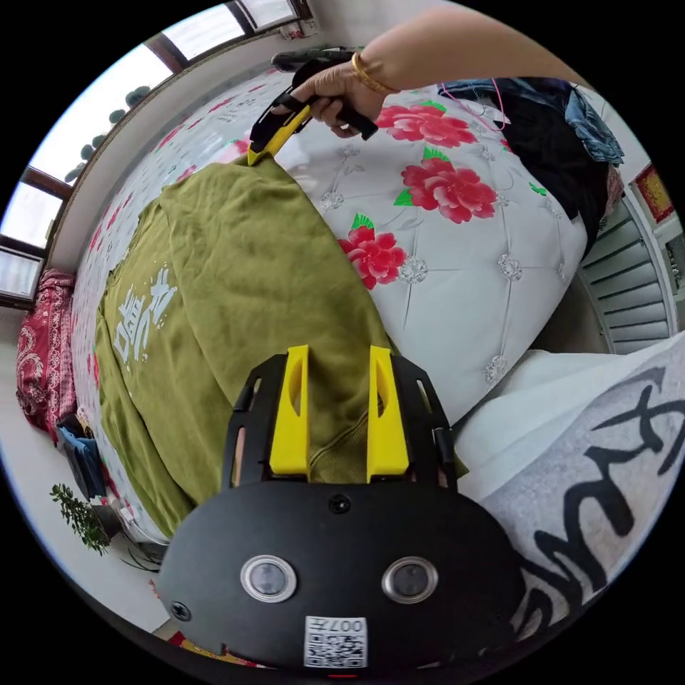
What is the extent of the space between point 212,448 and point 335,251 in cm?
23.2

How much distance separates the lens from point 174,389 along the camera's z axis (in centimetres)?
20.2

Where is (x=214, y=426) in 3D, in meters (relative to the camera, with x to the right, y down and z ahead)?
(-0.137, 0.081, 0.175)

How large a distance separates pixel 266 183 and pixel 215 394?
25.0cm

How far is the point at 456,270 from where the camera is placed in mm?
175

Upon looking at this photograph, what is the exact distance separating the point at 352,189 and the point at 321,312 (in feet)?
0.55

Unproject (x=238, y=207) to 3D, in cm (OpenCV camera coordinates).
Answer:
(-12.9, -17.3, 18.9)

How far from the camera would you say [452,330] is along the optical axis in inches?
6.78

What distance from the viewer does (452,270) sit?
17.6 cm

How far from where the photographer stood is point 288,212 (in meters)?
0.18

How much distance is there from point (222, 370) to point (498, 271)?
0.988 ft

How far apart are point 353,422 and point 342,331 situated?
0.236ft

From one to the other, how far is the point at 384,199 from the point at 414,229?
5.5cm

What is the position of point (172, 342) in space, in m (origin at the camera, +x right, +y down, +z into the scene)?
(-0.222, -0.009, 0.201)

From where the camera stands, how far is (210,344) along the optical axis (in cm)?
18.0

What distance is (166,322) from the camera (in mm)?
207

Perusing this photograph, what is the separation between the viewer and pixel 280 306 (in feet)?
0.58

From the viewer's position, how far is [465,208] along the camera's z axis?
17.7 centimetres
